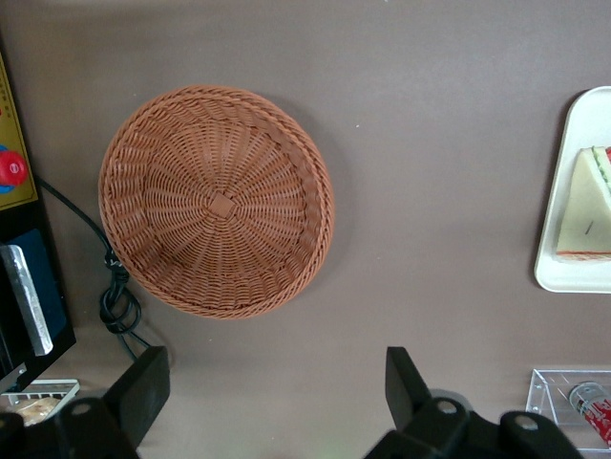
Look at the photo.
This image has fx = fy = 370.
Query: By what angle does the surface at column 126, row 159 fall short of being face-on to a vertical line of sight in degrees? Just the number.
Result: 62
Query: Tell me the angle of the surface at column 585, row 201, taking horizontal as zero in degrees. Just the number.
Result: 79
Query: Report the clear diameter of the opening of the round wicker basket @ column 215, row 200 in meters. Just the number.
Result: 0.273
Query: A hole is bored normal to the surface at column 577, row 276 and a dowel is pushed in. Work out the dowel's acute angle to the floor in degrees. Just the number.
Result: 88
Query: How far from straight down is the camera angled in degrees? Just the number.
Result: 18
